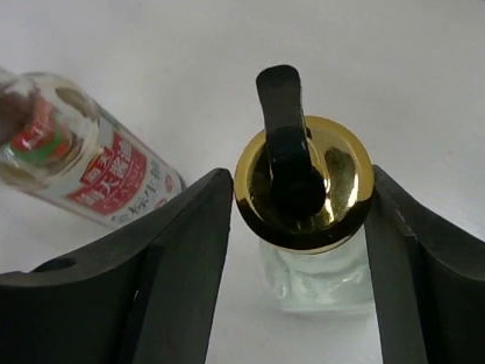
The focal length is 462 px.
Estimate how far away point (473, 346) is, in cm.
5.5
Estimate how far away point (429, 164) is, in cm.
38.3
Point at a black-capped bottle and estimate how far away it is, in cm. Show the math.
Position in the image: (67, 155)
Edges: (25, 193), (72, 83)
Span in pixels = √((72 − 25)² + (193 − 83)²) = 120 px
Real span ≈ 6.2 cm
Depth = focal length × real span / span in pixels = 462 × 6.2 / 120 = 23.9 cm
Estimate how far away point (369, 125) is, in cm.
40.3
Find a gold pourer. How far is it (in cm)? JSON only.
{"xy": [303, 175], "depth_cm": 10.9}
